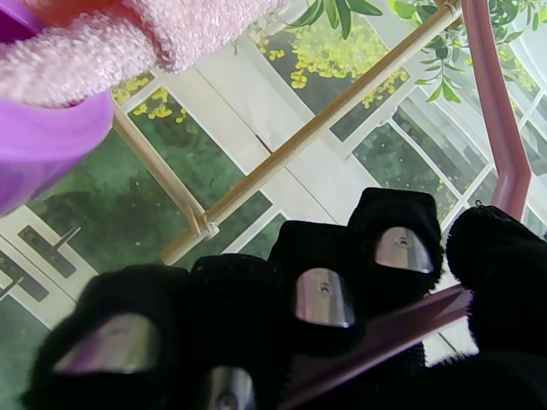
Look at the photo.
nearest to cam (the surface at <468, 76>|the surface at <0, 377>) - The surface at <0, 377>
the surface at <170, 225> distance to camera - 409 mm
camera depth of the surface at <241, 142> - 446 mm
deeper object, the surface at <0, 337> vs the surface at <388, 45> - The surface at <388, 45>
